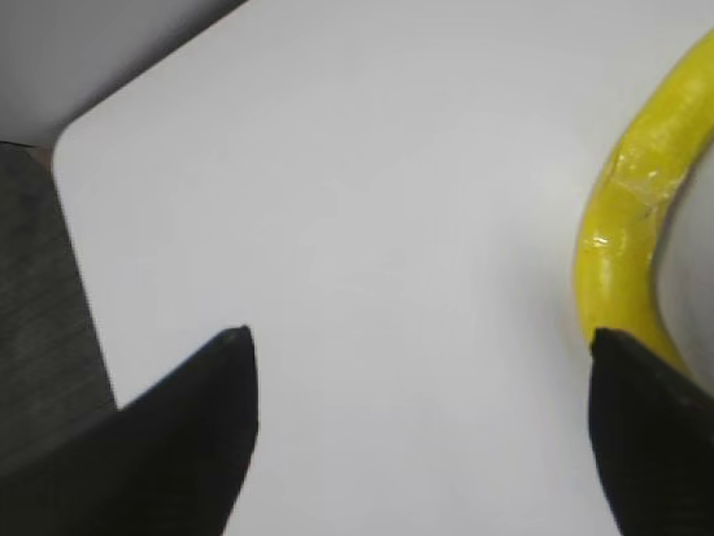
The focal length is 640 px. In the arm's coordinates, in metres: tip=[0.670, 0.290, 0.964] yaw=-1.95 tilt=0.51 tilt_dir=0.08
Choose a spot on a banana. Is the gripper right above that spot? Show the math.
Banana: at (660, 179)
Going straight down, the gripper lands at: (510, 314)
Offset right in the image ≈ 0.062 m
Offset up in the image ≈ 0.057 m
Image right, in the arm's axes = (cos(yaw), sin(yaw)) = (cos(-1.95), sin(-1.95)) = (-0.370, -0.929)
Image up, in the arm's axes = (-sin(yaw), cos(yaw)) = (0.929, -0.370)
Move = offset right × image right + offset up × image up = 0.062 × (-0.370, -0.929) + 0.057 × (0.929, -0.370) = (0.030, -0.079) m
Goal = tip + move = (0.670, 0.290) + (0.030, -0.079) = (0.700, 0.211) m
Length of the move = √(0.030² + (-0.079)²) = 0.085 m
Lined up (within 0.02 m)? 0.085 ≥ 0.02, so no
